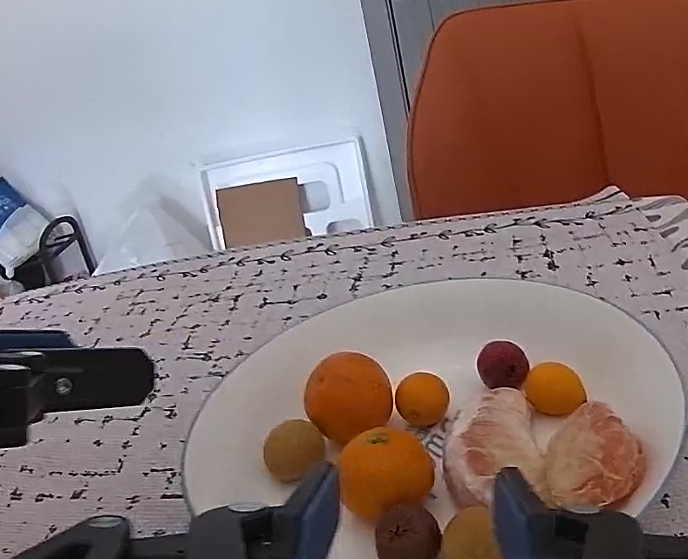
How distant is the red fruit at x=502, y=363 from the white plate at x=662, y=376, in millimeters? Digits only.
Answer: 79
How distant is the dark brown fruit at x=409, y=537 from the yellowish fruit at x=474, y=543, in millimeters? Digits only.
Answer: 24
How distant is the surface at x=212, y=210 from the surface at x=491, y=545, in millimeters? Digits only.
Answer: 1724
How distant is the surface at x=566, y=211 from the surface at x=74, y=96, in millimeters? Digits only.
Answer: 1724
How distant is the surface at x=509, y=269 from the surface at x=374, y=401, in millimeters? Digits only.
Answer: 175
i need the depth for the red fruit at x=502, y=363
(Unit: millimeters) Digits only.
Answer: 295
